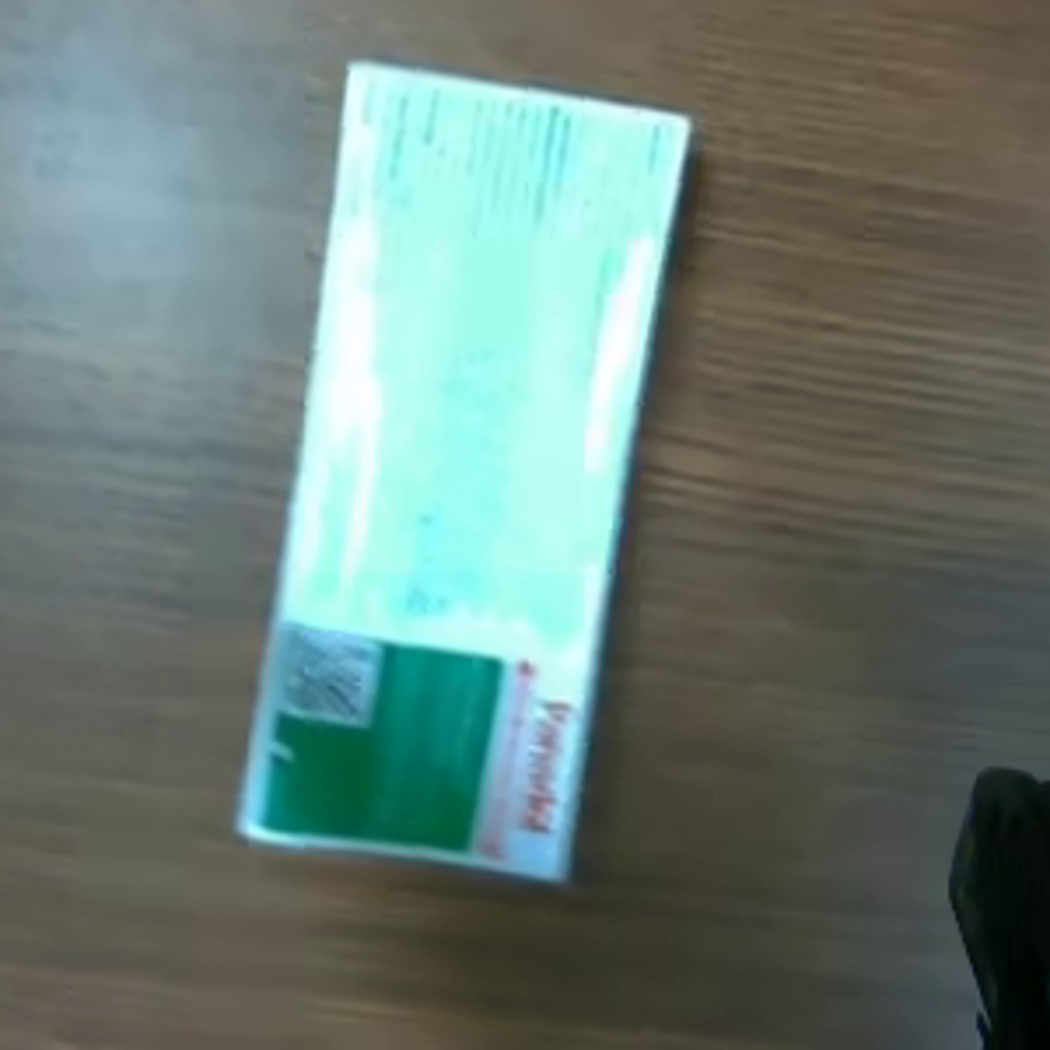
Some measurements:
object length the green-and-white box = 12.1 cm
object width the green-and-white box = 5.0 cm
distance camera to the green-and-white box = 17.4 cm
